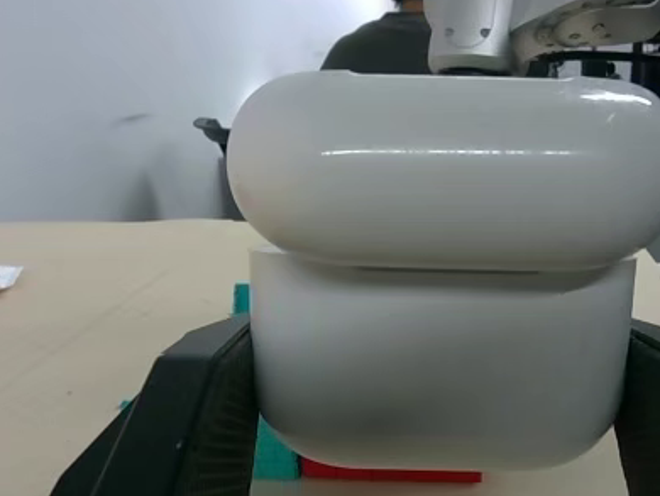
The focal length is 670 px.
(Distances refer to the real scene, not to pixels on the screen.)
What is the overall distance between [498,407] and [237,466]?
0.108 ft

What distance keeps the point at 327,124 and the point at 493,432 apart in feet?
0.140

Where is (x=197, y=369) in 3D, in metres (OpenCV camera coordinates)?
(-0.015, 0.014, 0.076)

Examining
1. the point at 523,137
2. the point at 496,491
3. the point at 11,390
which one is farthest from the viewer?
the point at 11,390

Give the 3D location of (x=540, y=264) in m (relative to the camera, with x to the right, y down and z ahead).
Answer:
(0.025, 0.002, 0.076)

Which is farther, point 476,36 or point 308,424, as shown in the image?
point 476,36

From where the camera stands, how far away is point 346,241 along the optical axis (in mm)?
76

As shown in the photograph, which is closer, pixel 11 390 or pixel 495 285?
pixel 495 285

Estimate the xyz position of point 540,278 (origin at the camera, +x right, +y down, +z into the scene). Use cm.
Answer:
(2.5, 0.4, 7.9)

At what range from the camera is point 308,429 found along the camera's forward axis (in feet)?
0.281

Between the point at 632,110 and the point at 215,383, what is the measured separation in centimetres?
5.6

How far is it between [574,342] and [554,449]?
1.5 cm

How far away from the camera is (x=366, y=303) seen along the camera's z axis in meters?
0.081

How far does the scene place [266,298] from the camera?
0.276ft

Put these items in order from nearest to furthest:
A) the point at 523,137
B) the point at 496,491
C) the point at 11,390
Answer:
the point at 523,137 → the point at 496,491 → the point at 11,390

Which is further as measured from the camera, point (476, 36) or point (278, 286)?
point (476, 36)

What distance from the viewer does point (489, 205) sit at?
7.3cm

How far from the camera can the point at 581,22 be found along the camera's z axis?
31.8 cm

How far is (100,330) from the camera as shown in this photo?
19.90 inches

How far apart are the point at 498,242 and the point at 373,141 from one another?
1.8 cm

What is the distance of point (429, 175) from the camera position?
7.3 cm

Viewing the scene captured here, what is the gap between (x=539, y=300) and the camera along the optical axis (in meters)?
0.078

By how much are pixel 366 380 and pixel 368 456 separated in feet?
0.037
